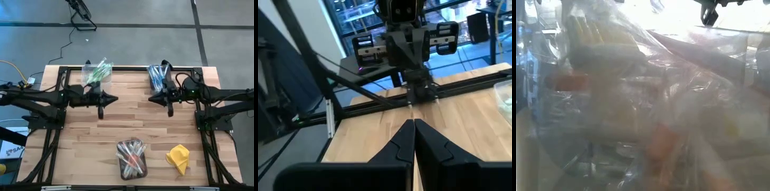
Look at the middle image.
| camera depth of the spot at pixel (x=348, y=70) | 1.131 m |
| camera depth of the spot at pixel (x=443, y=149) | 0.064 m |
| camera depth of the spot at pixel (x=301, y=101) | 2.961 m |
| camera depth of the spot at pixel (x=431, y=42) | 0.294 m |
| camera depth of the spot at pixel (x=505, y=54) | 2.693 m |
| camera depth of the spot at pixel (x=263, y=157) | 2.314 m |
